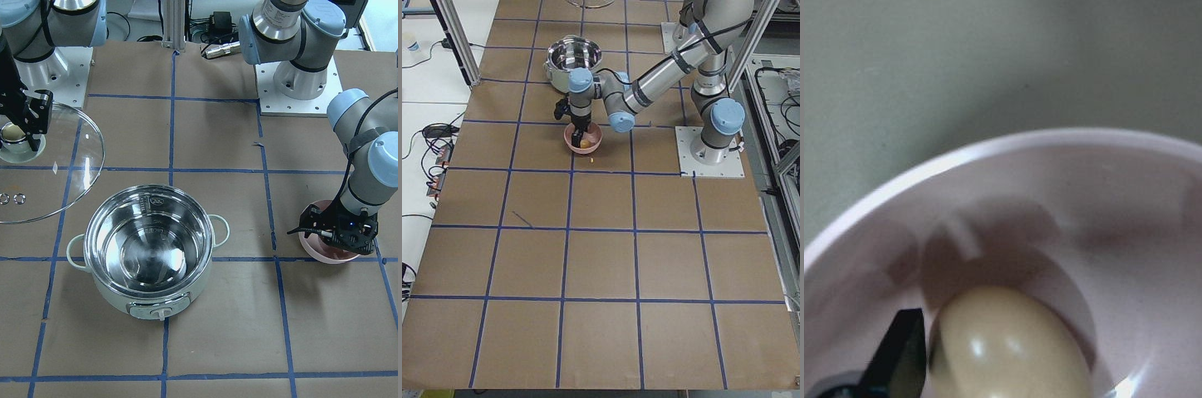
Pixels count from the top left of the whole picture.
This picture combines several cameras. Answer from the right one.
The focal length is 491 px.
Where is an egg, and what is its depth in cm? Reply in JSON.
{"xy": [1011, 344], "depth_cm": 13.9}
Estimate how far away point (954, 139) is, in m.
0.167
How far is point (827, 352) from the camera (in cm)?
15.4
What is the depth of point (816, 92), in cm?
16.4
